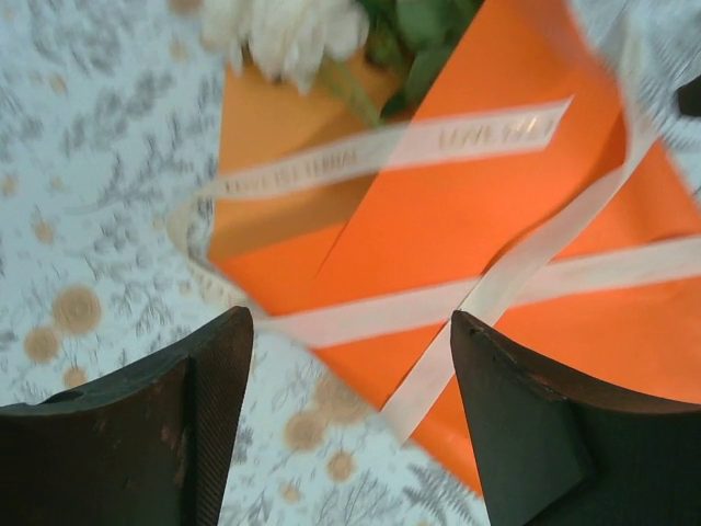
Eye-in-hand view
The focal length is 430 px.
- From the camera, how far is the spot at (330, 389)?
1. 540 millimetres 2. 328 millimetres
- 2.
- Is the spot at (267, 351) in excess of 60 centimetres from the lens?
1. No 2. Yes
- 1.
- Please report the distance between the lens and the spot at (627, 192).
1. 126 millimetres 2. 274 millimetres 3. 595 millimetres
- 2.
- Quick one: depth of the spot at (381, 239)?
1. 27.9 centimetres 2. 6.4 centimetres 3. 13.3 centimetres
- 1.
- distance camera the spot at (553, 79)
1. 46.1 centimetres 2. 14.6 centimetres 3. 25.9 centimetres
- 3.
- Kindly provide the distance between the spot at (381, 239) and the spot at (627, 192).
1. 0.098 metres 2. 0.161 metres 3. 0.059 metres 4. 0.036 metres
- 2.
